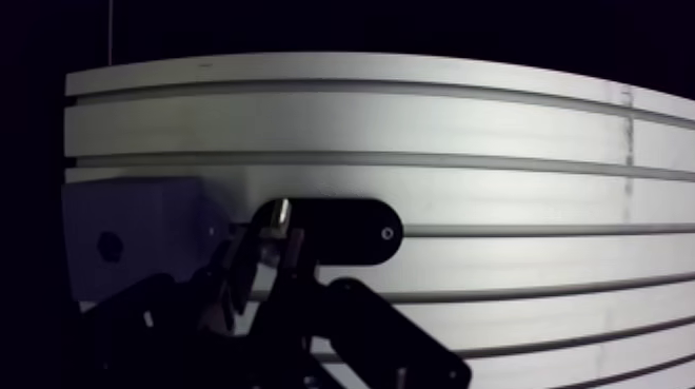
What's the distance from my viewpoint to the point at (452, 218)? around 28.1 centimeters
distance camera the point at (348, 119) around 27.4 centimeters
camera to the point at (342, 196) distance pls around 27.8 centimeters
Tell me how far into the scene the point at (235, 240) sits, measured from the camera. around 15.6 centimeters
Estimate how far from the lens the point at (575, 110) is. around 27.6 centimeters
